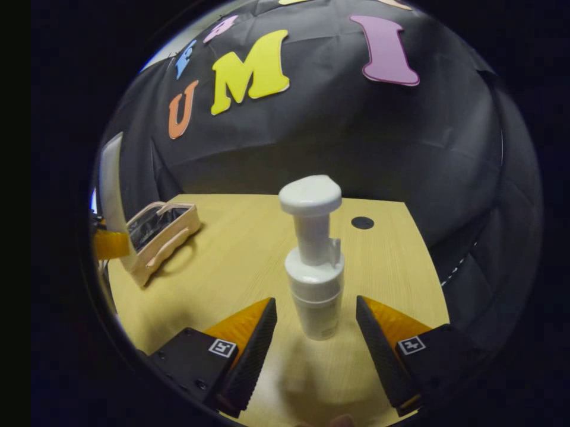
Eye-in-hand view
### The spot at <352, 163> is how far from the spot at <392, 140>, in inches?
It comes to 6.1 in.

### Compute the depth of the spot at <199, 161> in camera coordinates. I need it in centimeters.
Depth: 76.6 cm.

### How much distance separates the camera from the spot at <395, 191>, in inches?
Looks like 22.0 in.

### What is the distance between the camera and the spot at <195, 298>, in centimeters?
It's 31.8 cm away.

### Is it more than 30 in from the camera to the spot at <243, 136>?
no

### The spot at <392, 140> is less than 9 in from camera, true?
no

